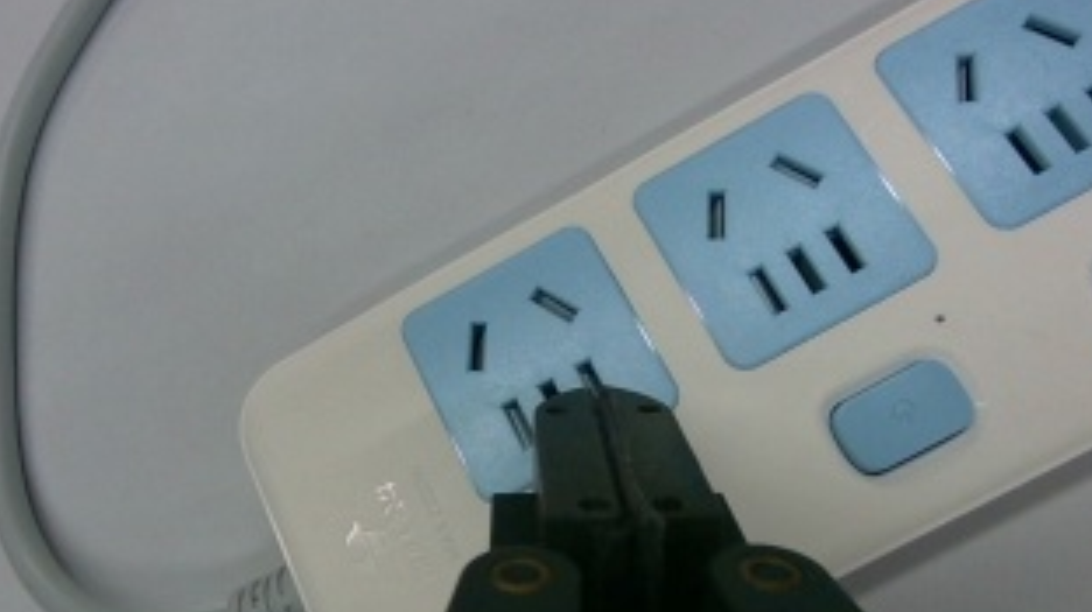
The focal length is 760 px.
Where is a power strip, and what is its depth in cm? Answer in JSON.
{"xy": [918, 274], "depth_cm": 11.0}
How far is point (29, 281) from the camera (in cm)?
17.7
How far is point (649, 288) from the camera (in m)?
0.118
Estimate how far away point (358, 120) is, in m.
0.169
